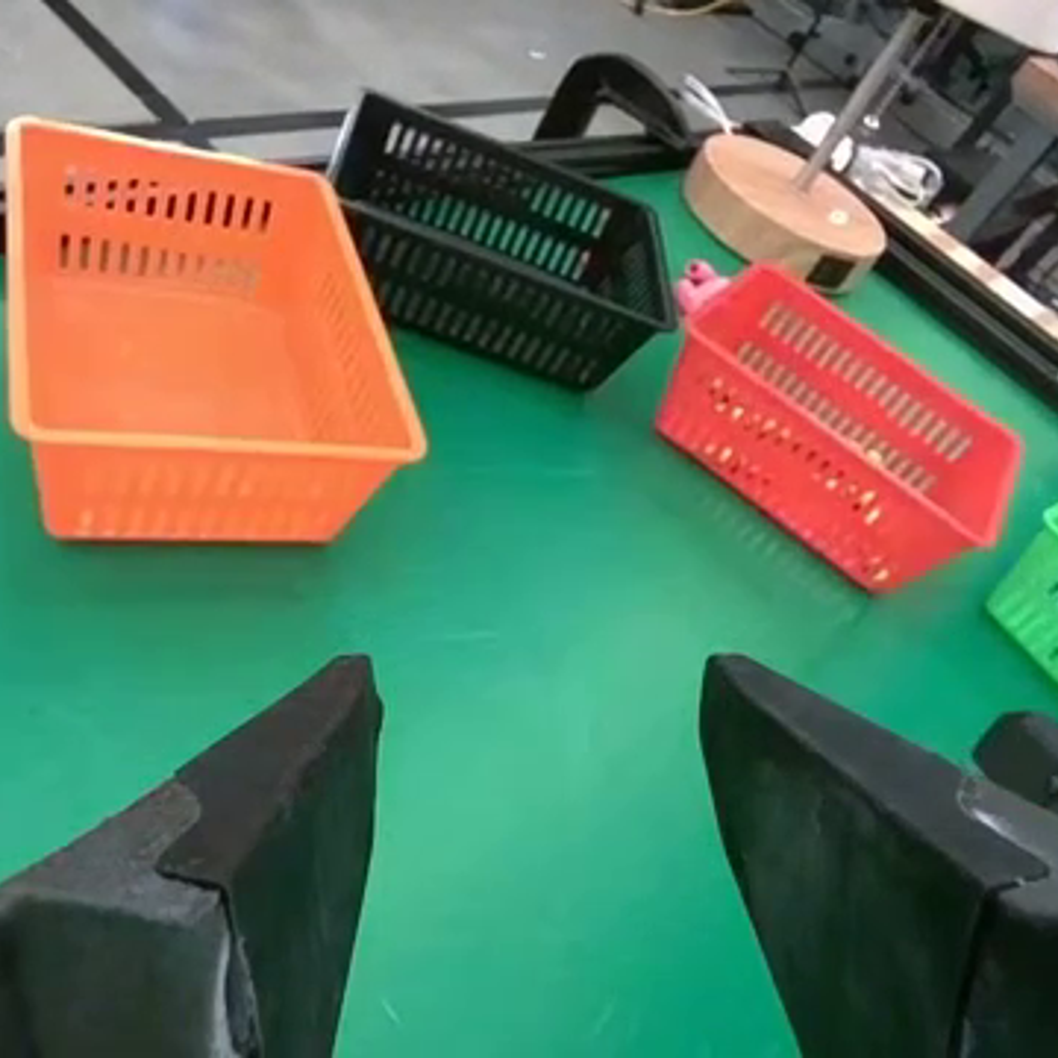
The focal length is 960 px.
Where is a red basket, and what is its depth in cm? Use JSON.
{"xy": [859, 409], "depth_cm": 47.9}
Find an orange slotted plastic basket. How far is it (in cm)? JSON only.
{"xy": [198, 351], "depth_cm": 36.4}
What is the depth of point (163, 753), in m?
0.262
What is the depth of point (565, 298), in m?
0.400
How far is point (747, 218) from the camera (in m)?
0.591
